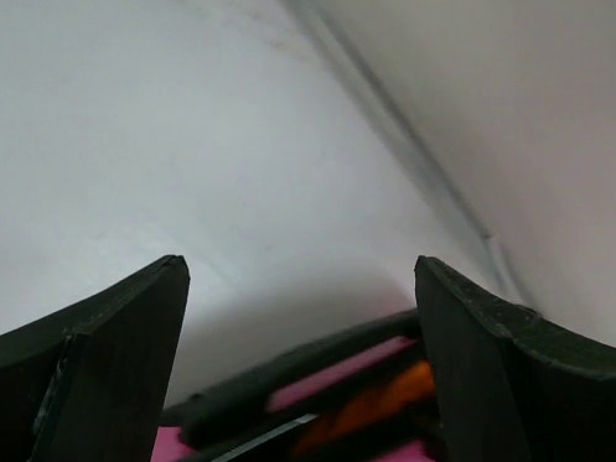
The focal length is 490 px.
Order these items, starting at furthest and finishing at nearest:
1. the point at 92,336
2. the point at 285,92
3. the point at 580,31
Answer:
the point at 285,92 → the point at 580,31 → the point at 92,336

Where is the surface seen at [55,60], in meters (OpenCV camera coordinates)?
(-0.155, -0.105, 0.294)

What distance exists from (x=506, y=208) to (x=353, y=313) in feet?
0.662

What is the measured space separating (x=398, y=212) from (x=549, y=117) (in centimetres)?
15.9

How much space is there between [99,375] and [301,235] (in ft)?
1.015

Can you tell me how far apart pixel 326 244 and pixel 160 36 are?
0.206 m

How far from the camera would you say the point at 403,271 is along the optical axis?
1.552 feet

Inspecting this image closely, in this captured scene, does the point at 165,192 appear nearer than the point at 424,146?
Yes

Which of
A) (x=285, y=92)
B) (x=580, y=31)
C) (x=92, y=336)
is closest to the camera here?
(x=92, y=336)

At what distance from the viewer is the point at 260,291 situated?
0.375 meters

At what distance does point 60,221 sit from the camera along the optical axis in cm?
29.3

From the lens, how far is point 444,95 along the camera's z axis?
42.0 centimetres

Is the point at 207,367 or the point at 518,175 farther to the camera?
the point at 518,175

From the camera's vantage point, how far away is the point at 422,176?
1.618 ft

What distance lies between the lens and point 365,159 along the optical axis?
44.8cm

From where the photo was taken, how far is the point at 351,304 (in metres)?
0.431

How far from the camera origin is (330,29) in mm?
419

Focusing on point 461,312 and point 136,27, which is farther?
point 136,27

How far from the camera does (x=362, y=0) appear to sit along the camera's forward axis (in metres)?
0.386

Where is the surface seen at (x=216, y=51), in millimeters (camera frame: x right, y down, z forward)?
(-69, -135, 360)

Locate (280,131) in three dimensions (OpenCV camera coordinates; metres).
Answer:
(-0.022, -0.081, 0.392)

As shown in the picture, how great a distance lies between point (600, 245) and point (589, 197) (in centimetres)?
6.9

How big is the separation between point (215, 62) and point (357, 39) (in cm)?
13.5
